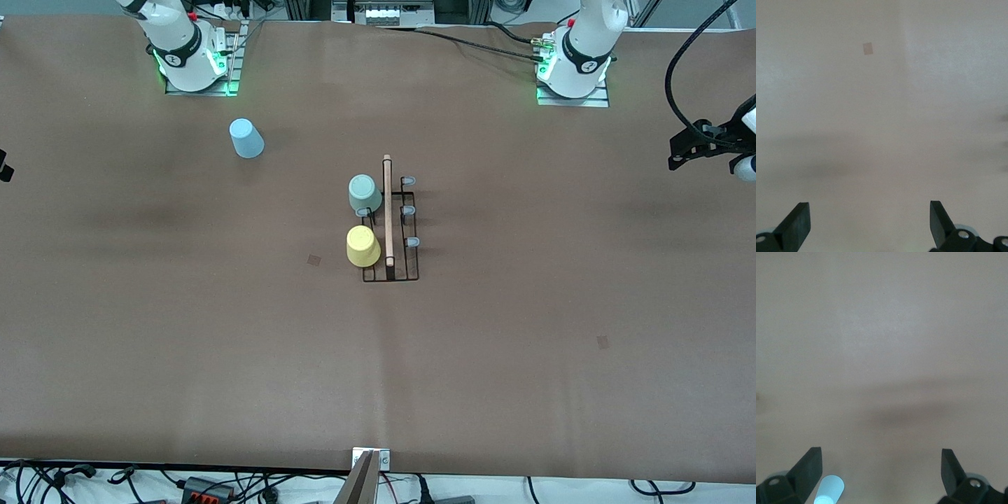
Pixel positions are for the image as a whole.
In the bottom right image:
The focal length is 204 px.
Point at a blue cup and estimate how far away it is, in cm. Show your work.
Position in the image: (828, 489)
Edges: (818, 487), (840, 495)
Size in the image = sqrt((840 - 818)^2 + (495 - 487)^2) = 23 px
Physical size ≈ 7.0 cm
Distance = focal length * physical size / size in the image = 204 * 7.0 / 23 = 62.1 cm
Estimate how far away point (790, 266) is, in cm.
55.1
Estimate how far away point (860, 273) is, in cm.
55.7
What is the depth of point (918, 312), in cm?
57.5
